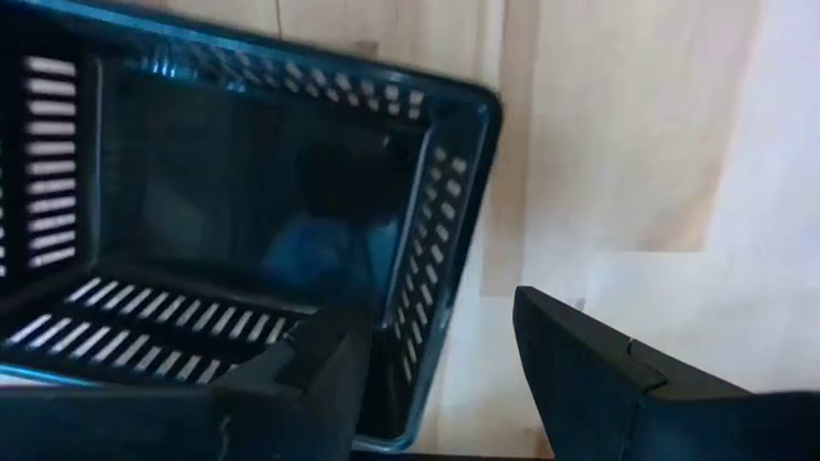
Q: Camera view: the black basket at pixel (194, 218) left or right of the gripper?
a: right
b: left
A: b
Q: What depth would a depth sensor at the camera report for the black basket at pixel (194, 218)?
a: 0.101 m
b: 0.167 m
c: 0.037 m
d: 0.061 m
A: b
